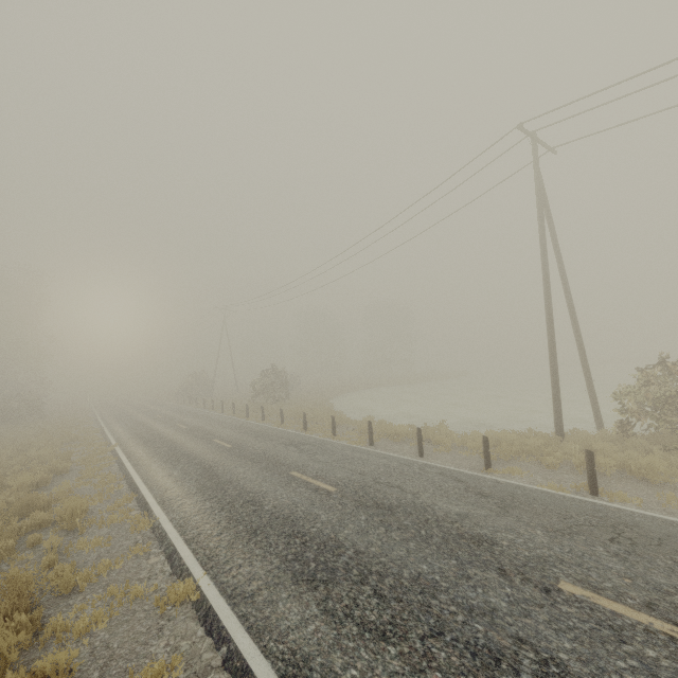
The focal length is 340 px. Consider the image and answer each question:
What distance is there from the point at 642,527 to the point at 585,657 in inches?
151

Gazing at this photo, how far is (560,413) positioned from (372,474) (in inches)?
309

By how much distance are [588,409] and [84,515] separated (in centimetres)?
2486

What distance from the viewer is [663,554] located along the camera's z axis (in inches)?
207

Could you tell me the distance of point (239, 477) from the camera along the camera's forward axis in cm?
1043

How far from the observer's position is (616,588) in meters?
4.56

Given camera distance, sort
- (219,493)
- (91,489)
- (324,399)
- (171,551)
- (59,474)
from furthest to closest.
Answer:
(324,399)
(59,474)
(91,489)
(219,493)
(171,551)

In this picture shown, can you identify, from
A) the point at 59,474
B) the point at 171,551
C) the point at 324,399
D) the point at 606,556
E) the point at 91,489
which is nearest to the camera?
the point at 606,556

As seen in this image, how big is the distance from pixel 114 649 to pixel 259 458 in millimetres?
7870

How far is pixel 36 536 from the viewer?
7641 millimetres

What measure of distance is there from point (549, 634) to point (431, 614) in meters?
1.33

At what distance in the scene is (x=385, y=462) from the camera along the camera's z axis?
11023 mm

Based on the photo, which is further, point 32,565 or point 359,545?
point 32,565

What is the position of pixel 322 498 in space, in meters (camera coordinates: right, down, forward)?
(-0.40, 3.91, 8.31)

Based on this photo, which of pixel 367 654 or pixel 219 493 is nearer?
pixel 367 654

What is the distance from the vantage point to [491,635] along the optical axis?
3.98 metres

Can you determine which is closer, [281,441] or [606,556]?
[606,556]

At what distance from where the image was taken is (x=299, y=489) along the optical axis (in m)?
8.98

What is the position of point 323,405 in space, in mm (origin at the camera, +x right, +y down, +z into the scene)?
(-1180, 5087, 26047)
